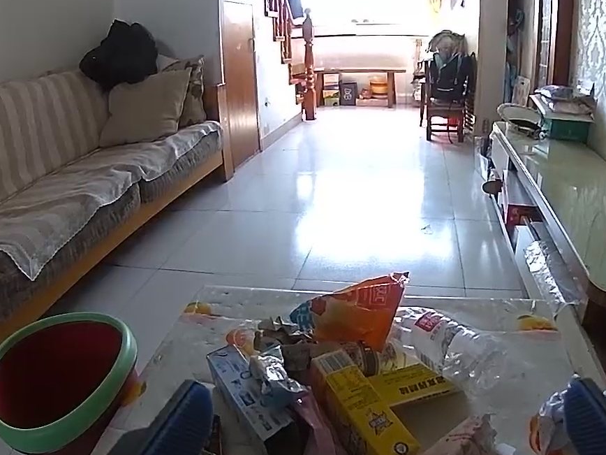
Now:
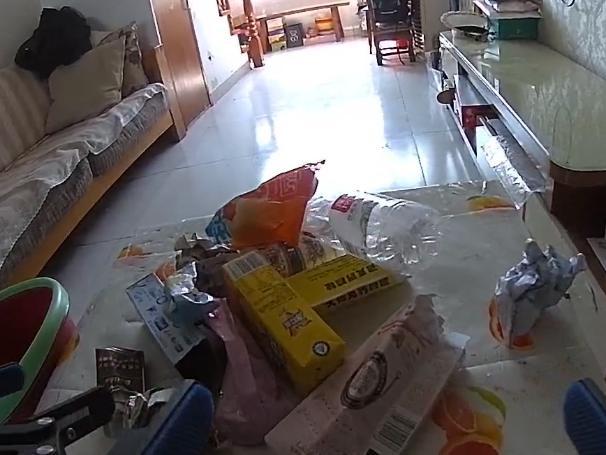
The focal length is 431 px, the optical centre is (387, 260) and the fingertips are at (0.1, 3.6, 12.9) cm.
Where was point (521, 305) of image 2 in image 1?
[560, 427]
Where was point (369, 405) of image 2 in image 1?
out of view
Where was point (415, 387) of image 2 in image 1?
out of view
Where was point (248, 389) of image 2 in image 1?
out of view
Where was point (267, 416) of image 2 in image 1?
out of view
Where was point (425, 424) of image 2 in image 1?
out of view
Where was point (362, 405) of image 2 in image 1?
out of view
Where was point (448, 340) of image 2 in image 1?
[499, 449]
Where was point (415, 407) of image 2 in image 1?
out of view
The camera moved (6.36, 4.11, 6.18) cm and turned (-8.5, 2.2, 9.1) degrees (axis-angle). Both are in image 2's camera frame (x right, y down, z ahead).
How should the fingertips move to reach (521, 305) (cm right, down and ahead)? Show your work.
Same point in image 1: (560, 427)
Lens distortion: too large to triangulate
Depth: about 32.8 cm
Right of the camera: about 10.6 cm
Down from the camera: about 3.6 cm
Offset = (right, down, depth) - fingertips = (10.6, 3.6, 32.8) - (0.1, 3.6, 12.9) = (10.5, 0.0, 19.9) cm
Would the fingertips close on that exact spot? no
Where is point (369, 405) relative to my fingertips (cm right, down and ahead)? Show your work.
Same point in image 1: out of view, so can't triangulate
Depth: about 26.9 cm
Right of the camera: about -1.2 cm
Down from the camera: about 9.4 cm
Offset = (right, down, depth) - fingertips = (-1.2, 9.4, 26.9) - (0.1, 3.6, 12.9) = (-1.3, 5.8, 14.0) cm
Would the fingertips close on that exact spot? no
